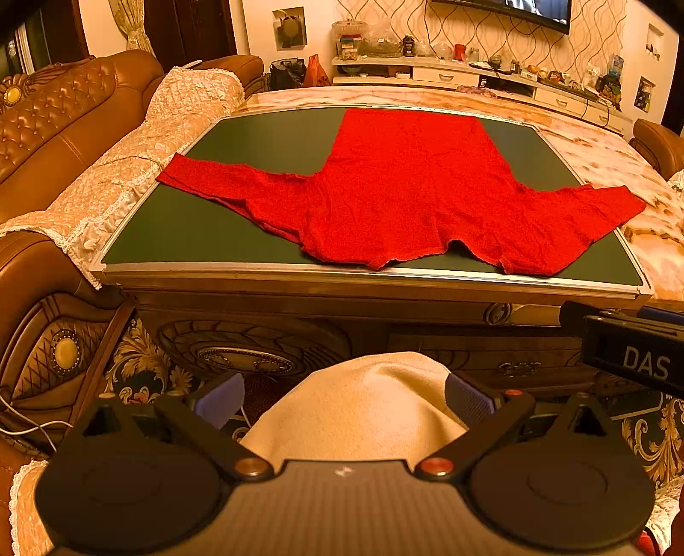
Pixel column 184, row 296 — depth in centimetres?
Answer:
about 45.8 cm
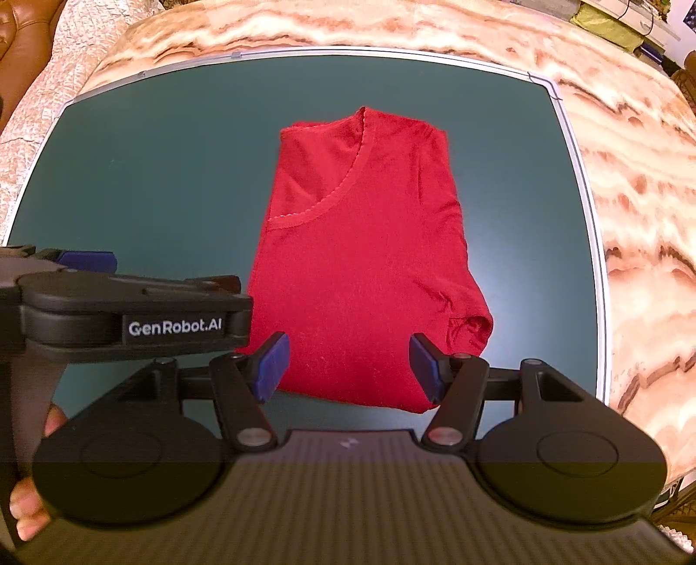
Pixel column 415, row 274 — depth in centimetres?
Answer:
about 24.7 cm
